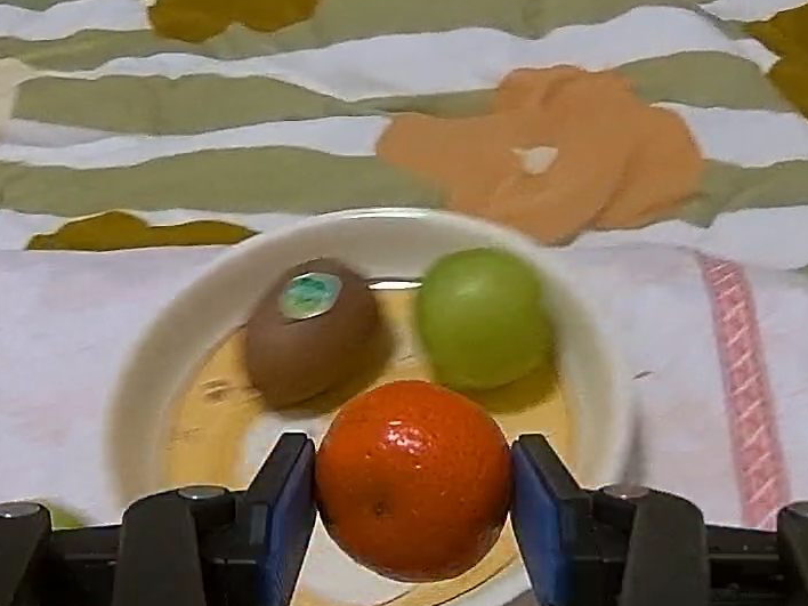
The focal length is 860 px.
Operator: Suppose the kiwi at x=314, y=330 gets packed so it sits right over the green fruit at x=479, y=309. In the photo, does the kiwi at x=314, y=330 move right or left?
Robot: right
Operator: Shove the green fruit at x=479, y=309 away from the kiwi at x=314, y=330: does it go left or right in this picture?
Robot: right
